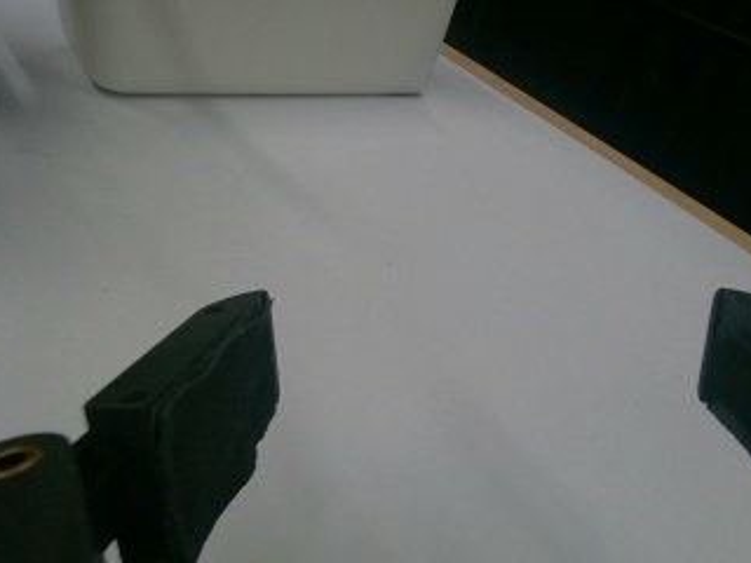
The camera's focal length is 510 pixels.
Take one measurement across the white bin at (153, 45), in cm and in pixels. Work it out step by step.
Real size ≈ 25.8 cm
Edges: (73, 46), (437, 46)
Size in pixels = 437 - 73 = 364 px
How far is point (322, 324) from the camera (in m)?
0.223
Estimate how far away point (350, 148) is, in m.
0.353
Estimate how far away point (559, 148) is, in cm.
47.2
